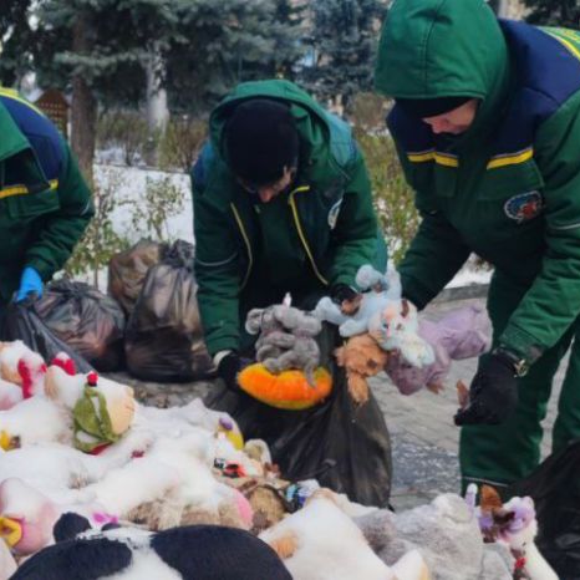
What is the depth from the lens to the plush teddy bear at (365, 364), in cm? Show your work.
Opposite edges: (345, 341), (367, 400)
Real size parallel to the image plane ≈ 16.6 cm
Apparent size = sqrt((367 - 345)^2 + (400 - 341)^2) = 63 px
Focal length ≈ 870 px
Depth = focal length * real size / apparent size = 870 * 16.6 / 63 = 229.2 cm
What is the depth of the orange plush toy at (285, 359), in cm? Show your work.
Opposite edges: (288, 293), (288, 409)
Real size parallel to the image plane ≈ 33.9 cm
Apparent size = 409 - 293 = 116 px
Depth = focal length * real size / apparent size = 870 * 33.9 / 116 = 254.2 cm
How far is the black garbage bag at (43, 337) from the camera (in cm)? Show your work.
Opposite edges: (19, 302), (81, 373)
Real size parallel to the image plane ≈ 34.3 cm
Apparent size = sqrt((81 - 19)^2 + (373 - 302)^2) = 94 px
Depth = focal length * real size / apparent size = 870 * 34.3 / 94 = 317.5 cm
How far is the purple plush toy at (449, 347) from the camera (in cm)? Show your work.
Opposite edges: (395, 386), (484, 306)
Real size parallel to the image plane ≈ 32.6 cm
Apparent size = sqrt((484 - 395)^2 + (386 - 306)^2) = 120 px
Depth = focal length * real size / apparent size = 870 * 32.6 / 120 = 236.3 cm
